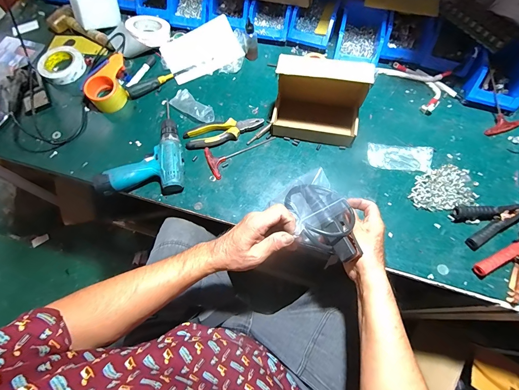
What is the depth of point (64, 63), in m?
0.788
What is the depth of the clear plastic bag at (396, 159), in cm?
65.7
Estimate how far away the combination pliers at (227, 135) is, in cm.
70.9
